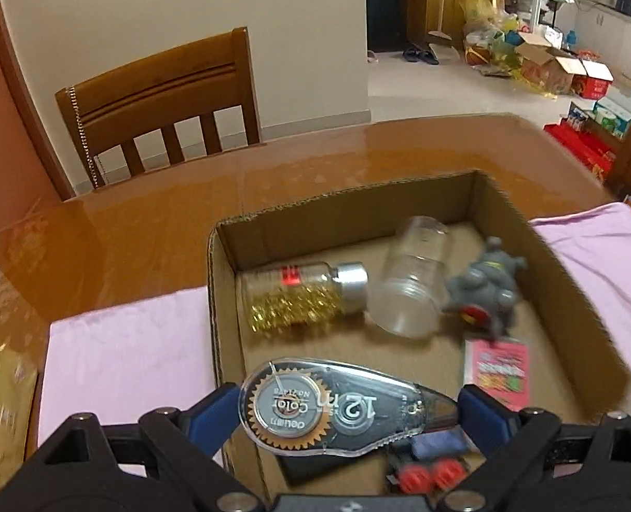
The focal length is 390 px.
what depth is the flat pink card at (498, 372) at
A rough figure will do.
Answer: The depth is 24 centimetres.
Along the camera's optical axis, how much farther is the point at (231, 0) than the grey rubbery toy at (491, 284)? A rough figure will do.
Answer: The point at (231, 0) is 126 centimetres farther back.
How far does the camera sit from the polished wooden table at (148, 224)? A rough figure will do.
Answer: Maybe 44 centimetres.
